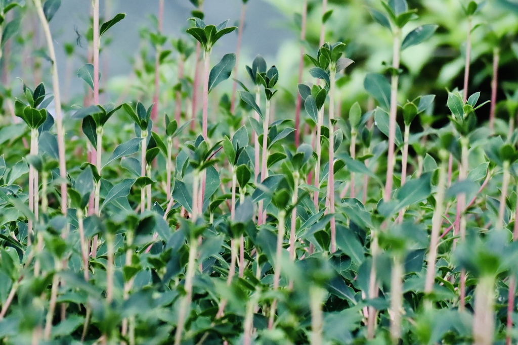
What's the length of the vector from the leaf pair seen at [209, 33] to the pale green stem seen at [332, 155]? Straight line: 6.4 in.
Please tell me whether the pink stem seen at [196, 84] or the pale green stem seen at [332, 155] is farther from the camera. The pink stem, it's more distant.
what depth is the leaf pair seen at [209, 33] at The camera is 26.4 in from the leaf pair seen at [209, 33].
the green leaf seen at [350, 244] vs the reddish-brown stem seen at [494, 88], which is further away The reddish-brown stem is farther.
